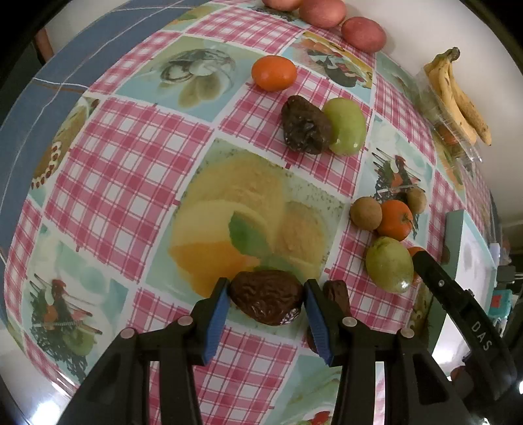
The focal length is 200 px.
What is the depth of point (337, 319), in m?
0.076
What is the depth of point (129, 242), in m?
0.113
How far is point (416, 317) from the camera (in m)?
0.165
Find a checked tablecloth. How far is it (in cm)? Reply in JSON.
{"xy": [131, 154], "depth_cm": 11.8}
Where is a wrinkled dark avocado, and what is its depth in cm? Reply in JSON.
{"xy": [265, 302], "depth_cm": 10.3}
